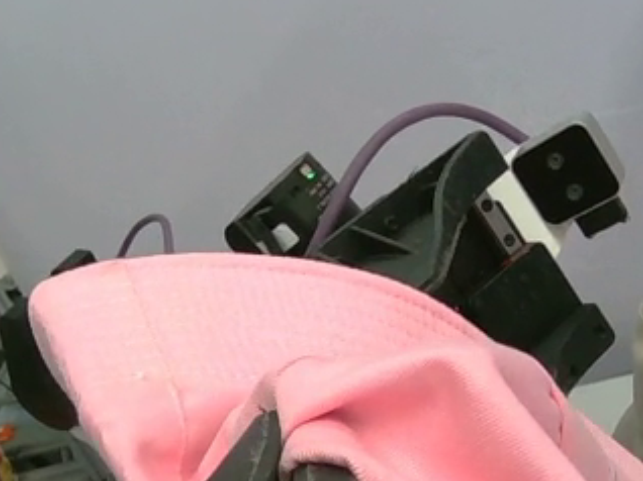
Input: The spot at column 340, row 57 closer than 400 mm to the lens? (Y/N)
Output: N.
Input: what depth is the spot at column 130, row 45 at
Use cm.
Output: ~84.1 cm.
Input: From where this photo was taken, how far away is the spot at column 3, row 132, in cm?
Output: ~89.1 cm.
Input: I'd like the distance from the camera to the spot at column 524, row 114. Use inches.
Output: ~34.0 in.
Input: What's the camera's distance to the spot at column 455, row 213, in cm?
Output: ~33.5 cm.
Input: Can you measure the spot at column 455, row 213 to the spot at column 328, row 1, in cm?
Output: ~53.1 cm.
